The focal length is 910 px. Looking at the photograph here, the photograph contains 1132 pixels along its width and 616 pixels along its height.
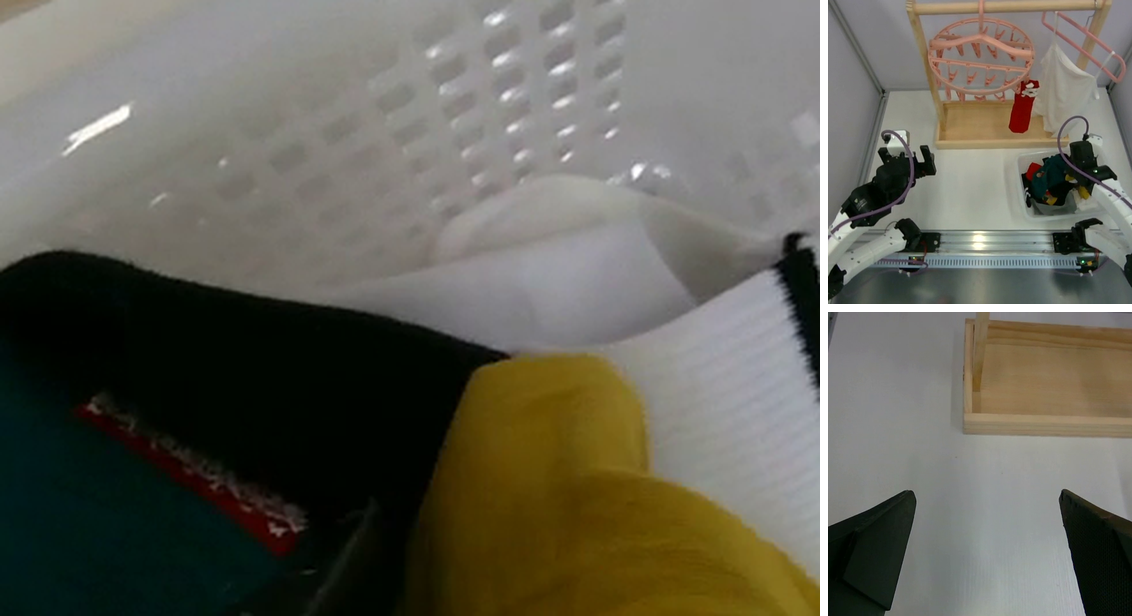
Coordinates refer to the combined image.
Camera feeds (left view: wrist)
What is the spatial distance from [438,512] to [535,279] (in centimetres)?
6.6

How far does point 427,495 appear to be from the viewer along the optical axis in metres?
0.137

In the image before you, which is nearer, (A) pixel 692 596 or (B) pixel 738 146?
(A) pixel 692 596

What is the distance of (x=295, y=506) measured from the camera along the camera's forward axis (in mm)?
147

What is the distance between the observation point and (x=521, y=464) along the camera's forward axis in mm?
121

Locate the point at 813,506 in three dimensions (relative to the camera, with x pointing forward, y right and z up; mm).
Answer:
(157, 74, -36)

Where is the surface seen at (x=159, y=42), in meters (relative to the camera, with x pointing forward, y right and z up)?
(0.131, -0.034, 0.036)

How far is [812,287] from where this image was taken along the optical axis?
16.2cm

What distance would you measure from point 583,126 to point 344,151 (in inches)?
2.48

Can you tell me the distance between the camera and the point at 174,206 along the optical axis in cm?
14.8

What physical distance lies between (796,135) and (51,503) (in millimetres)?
154

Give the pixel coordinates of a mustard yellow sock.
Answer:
[563, 519]

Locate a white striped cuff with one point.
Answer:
(793,405)

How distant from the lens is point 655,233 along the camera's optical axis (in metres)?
0.185

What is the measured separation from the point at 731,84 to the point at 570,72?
39 millimetres

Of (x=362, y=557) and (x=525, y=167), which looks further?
(x=525, y=167)

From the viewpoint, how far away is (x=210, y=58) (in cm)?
12.9

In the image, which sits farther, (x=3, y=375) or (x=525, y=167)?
(x=525, y=167)

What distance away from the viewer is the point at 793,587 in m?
0.100
